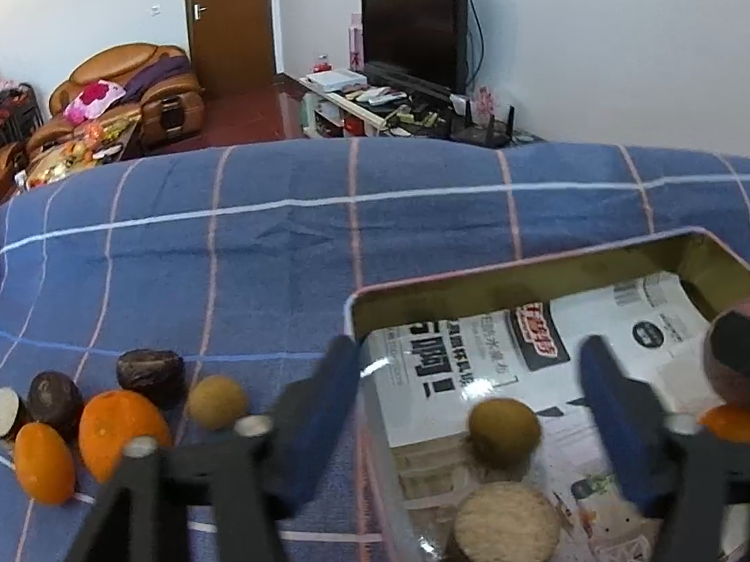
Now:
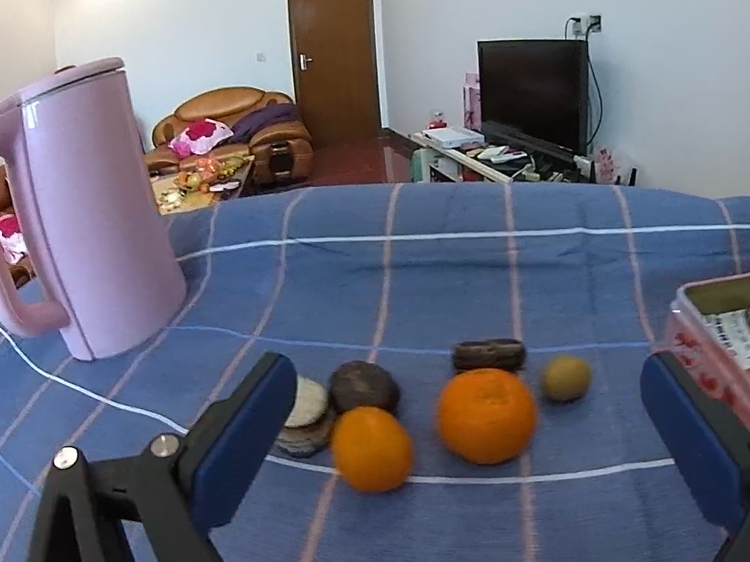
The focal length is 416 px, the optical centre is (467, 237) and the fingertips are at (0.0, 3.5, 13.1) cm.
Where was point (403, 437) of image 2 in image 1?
[64, 456]
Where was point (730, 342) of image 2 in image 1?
[469, 361]
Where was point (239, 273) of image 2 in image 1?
[22, 271]
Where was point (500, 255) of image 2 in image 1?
[200, 240]
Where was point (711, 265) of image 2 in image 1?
[473, 242]
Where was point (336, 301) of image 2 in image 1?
[75, 298]
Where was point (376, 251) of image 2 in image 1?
[102, 242]
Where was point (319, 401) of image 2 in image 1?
[14, 413]
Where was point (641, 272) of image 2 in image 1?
[362, 255]
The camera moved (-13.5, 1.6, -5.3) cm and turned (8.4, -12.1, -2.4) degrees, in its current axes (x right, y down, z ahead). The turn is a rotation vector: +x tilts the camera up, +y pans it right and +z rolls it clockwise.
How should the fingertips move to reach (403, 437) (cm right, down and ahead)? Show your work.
Same point in image 1: (64, 456)
Lens distortion: too large to triangulate
Depth by eye ~ 16.4 cm
Right of the camera ~ -2.8 cm
Down from the camera ~ 8.7 cm
From the fingertips = (right, down, depth) - fingertips = (-2.8, 8.7, 16.4) - (0.0, 3.5, 13.1) = (-2.8, 5.2, 3.3) cm
Between the fingers? no
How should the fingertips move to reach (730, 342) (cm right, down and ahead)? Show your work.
Same point in image 1: (469, 361)
Lens distortion: too large to triangulate
Depth by eye ~ 22.5 cm
Right of the camera ~ 17.1 cm
Down from the camera ~ 6.8 cm
From the fingertips = (right, down, depth) - fingertips = (17.1, 6.8, 22.5) - (0.0, 3.5, 13.1) = (17.1, 3.3, 9.4) cm
Between the fingers? no
